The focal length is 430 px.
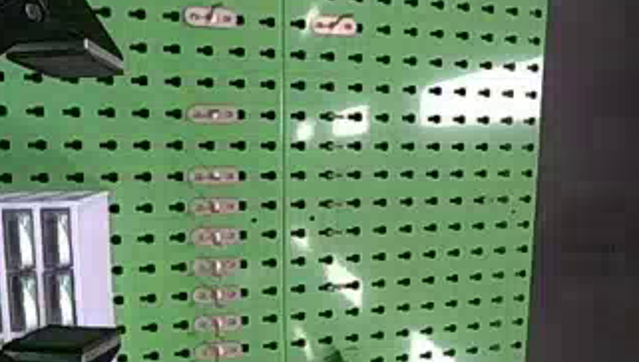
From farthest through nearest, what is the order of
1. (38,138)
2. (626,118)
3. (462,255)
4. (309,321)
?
(626,118) → (462,255) → (309,321) → (38,138)

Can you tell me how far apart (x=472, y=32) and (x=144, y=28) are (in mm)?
557

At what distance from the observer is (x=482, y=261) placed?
2.696 feet

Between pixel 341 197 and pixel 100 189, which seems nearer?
pixel 100 189

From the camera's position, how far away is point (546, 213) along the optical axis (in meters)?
0.926

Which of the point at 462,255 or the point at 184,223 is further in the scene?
the point at 462,255

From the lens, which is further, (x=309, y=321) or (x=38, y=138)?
(x=309, y=321)

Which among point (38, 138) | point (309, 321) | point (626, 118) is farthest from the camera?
point (626, 118)

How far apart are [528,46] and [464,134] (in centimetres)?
20.5

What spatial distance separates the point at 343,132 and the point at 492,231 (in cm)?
35.1

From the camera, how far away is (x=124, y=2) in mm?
651

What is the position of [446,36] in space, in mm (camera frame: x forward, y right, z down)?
(772, 225, -254)

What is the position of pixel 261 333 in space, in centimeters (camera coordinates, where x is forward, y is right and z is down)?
(73.2, -10.0, 26.5)

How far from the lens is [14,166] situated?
2.069 feet

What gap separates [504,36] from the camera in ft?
2.615

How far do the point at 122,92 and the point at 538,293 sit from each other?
918 mm

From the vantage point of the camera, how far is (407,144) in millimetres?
792

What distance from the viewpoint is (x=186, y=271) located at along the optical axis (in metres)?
0.698

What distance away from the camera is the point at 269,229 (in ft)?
2.374

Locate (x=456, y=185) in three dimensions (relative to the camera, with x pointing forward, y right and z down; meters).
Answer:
(0.797, 0.253, 0.010)

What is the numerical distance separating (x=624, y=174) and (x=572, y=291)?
285 mm

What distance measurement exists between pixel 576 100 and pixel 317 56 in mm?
578

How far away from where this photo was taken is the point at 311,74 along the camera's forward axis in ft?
2.372
